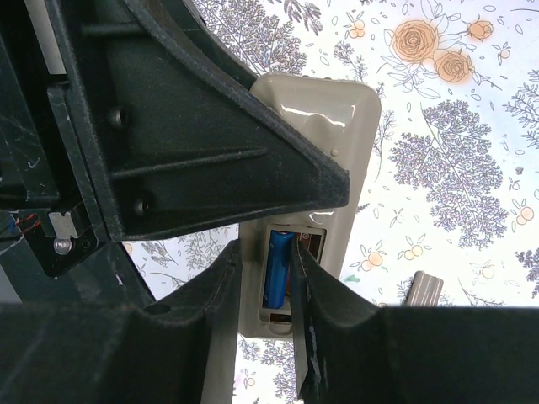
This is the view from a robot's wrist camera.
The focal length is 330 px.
<question>Estimate the camera's range to the blue battery @ (x=278, y=273). In inches, please. Number only.</question>
<answer>5.7</answer>
